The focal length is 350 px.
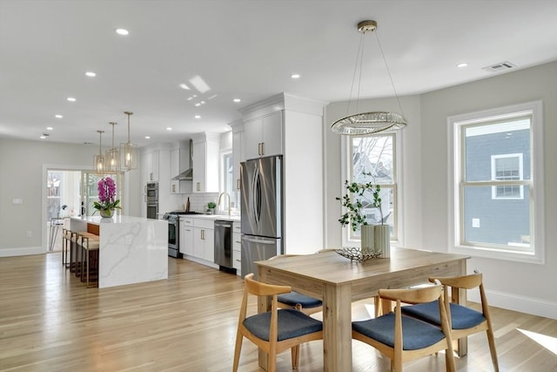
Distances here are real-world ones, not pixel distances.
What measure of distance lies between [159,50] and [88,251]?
11.1 feet

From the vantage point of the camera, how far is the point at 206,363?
107 inches

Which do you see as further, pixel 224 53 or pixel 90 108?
pixel 90 108

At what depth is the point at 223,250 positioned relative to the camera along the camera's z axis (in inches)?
240

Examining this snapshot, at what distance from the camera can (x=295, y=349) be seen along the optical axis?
2.63 m

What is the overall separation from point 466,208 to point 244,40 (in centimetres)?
339

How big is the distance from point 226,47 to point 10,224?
24.9ft

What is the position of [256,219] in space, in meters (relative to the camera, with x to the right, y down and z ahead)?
(-0.33, 0.48, 5.18)

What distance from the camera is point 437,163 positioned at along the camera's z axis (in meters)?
4.64

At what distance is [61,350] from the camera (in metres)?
2.97

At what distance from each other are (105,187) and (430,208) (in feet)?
16.2

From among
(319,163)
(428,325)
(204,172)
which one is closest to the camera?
(428,325)

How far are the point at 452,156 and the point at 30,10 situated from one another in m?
4.53

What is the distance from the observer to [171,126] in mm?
6797

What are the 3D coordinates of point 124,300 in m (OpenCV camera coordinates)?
(-1.92, 1.43, 4.39)

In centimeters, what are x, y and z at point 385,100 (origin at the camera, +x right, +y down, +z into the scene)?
(151, -120, 500)

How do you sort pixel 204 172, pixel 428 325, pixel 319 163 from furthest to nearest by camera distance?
1. pixel 204 172
2. pixel 319 163
3. pixel 428 325

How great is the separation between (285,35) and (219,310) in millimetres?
2969

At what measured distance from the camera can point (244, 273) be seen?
215 inches

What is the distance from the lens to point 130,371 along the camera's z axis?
2.60m

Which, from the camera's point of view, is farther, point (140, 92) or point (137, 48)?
point (140, 92)

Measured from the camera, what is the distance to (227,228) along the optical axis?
19.8ft

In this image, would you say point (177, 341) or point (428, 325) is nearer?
point (428, 325)
